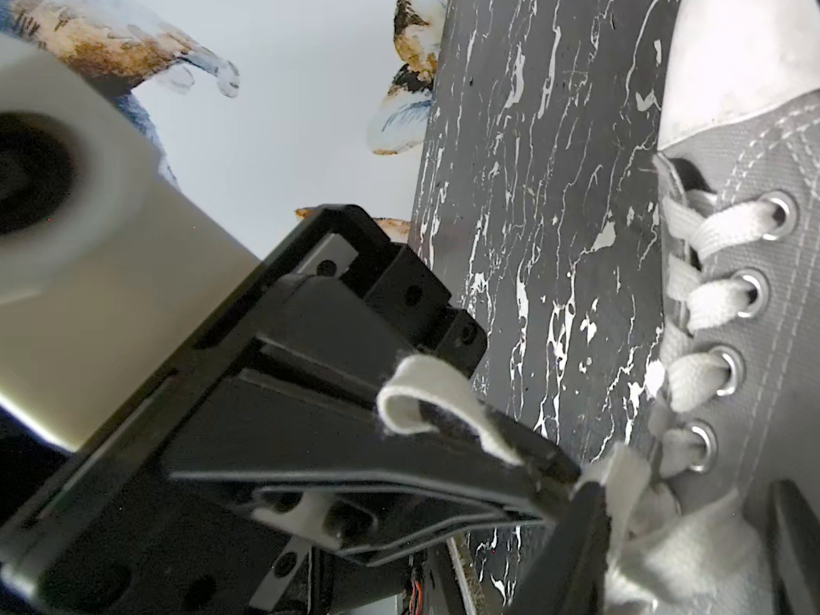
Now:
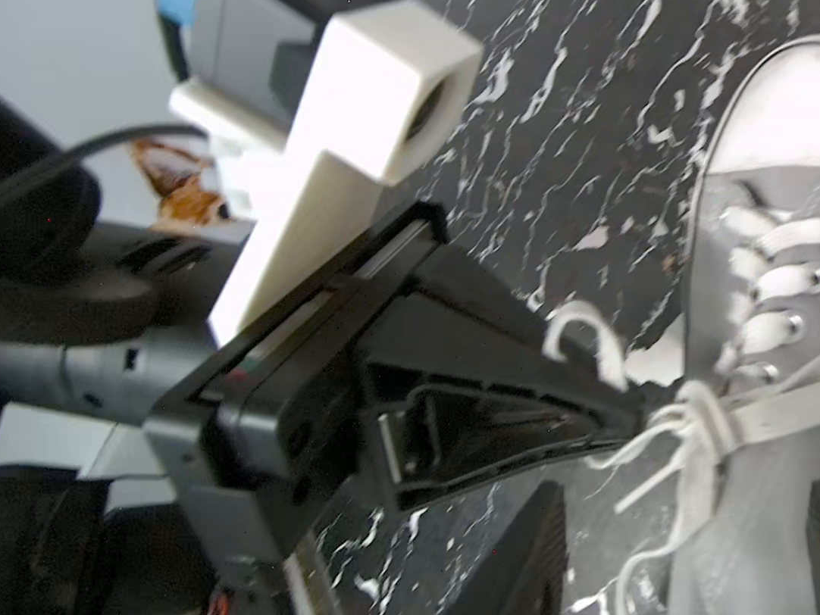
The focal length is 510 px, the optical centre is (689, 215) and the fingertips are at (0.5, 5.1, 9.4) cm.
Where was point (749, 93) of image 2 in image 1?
[678, 31]
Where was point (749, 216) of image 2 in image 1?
[677, 210]
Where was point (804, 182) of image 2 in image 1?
[732, 149]
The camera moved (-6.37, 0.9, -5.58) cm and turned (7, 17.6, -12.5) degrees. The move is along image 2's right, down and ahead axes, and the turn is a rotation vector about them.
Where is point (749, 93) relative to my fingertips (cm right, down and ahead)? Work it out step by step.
Match in image 1: (678, 31)
Lens distortion: small
Corrected for the turn = (678, 31) rotated by (-7, -17.6, 12.5) degrees = (554, 77)
Disparity in x = 554 − 749 = -195 px
Pixels from centre = 554 − 689 = -135 px
Depth = (focal length × move right − pixels from centre × move ahead) / disparity = (510 × (-6.37) − (-135) × (-5.58)) / (-195) = (-3248.7 − 753.3) / (-195) = -4002 / (-195) = 20.5 cm
Right of the camera ≈ 2.4 cm
Down from the camera ≈ -4.6 cm
From the fingertips = (right, down, depth) − fingertips = (2.4, -4.6, 20.5) − (0.5, 5.1, 9.4) = (1.9, -9.7, 11.1) cm
Is that point where the fingertips would close? no
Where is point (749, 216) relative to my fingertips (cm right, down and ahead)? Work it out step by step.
Match in image 1: (677, 210)
Lens distortion: small
Corrected for the turn = (677, 210) rotated by (-7, -17.6, 12.5) degrees = (509, 253)
Disparity in x = 509 − 749 = -240 px
Pixels from centre = 509 − 689 = -180 px
Depth = (focal length × move right − pixels from centre × move ahead) / disparity = (510 × (-6.37) − (-180) × (-5.58)) / (-240) = (-3248.7 − 1004.4) / (-240) = -4253.1 / (-240) = 17.7 cm
Right of the camera = (x − centre x) × depth / focal length = (749 − 689) × 17.7 / 510 = 2.1 cm
Down from the camera = (y − centre y) × depth / focal length = (216 − 215) × 17.7 / 510 = 0.0 cm
From the fingertips = (right, down, depth) − fingertips = (2.1, 0.0, 17.7) − (0.5, 5.1, 9.4) = (1.6, -5.1, 8.3) cm
Is that point where the fingertips would close? no
